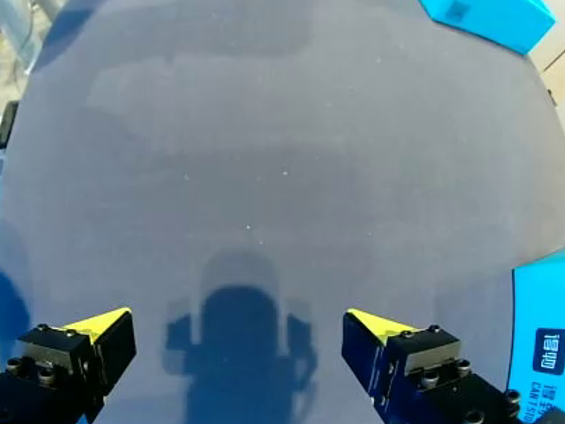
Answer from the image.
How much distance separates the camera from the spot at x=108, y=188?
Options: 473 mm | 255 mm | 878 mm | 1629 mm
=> 255 mm
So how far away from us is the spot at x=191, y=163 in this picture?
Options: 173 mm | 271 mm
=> 271 mm
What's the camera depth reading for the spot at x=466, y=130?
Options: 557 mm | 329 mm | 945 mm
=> 329 mm
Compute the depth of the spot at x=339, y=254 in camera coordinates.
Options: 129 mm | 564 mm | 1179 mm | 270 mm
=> 270 mm
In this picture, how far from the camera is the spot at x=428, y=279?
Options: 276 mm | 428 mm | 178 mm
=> 276 mm
